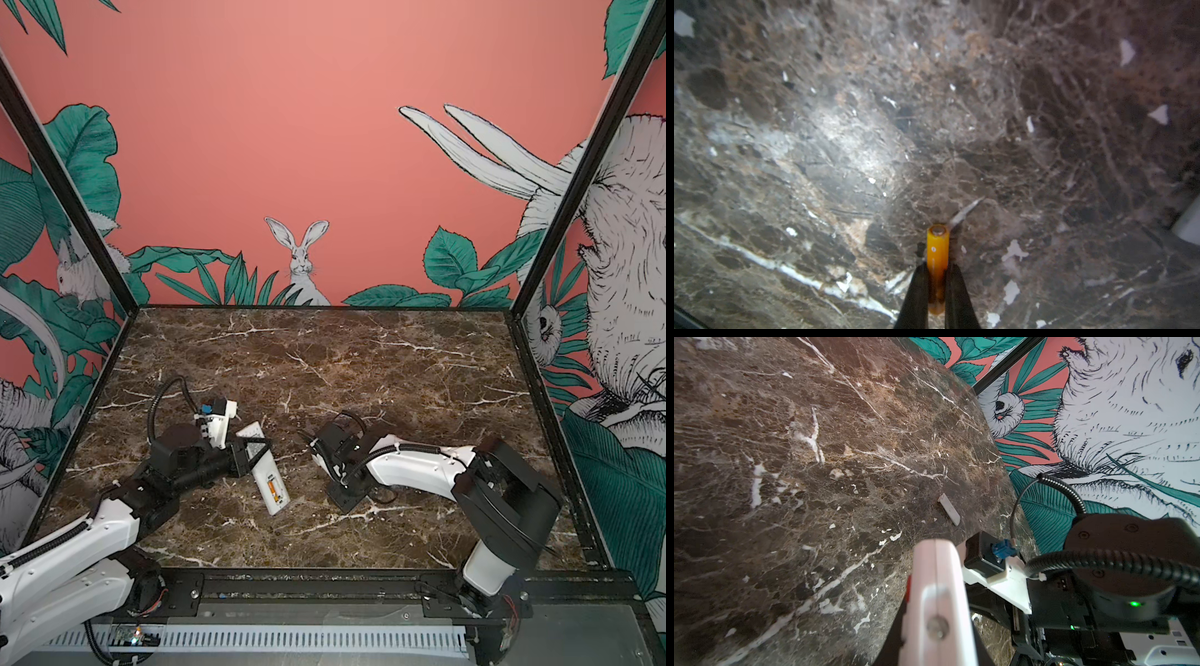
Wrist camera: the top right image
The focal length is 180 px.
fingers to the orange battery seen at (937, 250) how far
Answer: 1.8 cm in a straight line.
